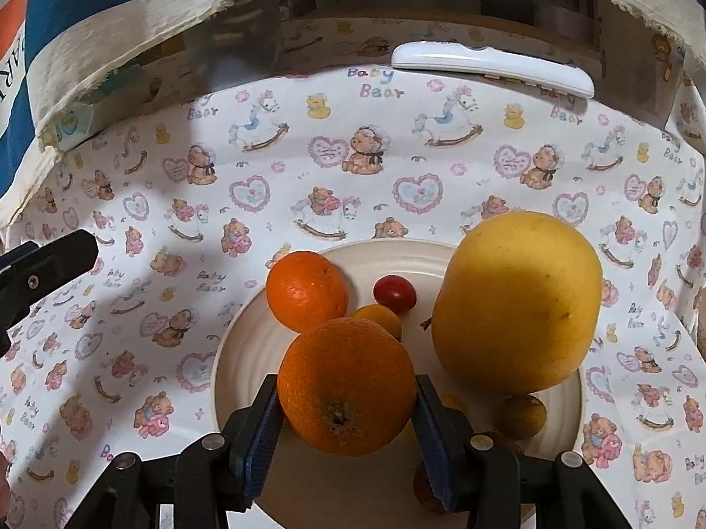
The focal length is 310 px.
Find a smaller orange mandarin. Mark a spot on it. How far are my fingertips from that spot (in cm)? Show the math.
Where the fingertips would meet: at (350, 387), depth ~ 12.9 cm
Smaller orange mandarin: at (307, 290), depth ~ 16.7 cm
Ahead = object depth - fingertip depth = 16.7 - 12.9 = 3.8 cm
Right of the fingertips ~ -2.3 cm
Down from the fingertips ~ -4.2 cm
Straight-line distance = sqrt(ahead**2 + right**2 + down**2) = sqrt(3.8**2 + (-2.3)**2 + (-4.2)**2) = 6.1 cm
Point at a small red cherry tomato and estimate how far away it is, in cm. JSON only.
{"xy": [394, 292], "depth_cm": 19.1}
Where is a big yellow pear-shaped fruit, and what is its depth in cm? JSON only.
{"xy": [516, 303], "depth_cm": 10.3}
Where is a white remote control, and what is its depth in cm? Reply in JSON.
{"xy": [491, 68], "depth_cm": 13.9}
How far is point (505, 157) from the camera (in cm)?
18.5
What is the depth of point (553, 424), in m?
0.122
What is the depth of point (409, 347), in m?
0.178
